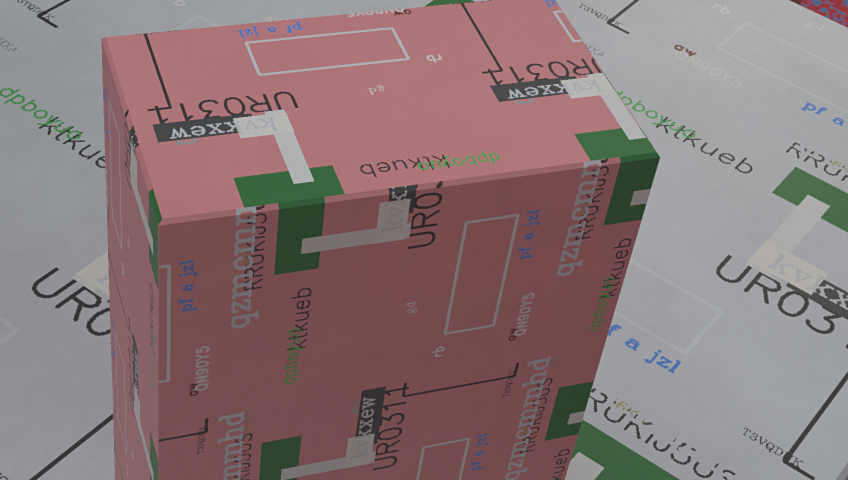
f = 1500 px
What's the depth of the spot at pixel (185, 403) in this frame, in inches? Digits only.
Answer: 11.9
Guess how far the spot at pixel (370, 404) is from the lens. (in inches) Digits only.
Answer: 12.7
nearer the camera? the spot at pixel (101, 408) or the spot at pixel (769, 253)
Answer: spot at pixel (101, 408)
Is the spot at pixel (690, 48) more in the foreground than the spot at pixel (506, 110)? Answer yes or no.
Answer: No
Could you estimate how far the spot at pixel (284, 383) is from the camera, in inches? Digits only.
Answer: 12.1
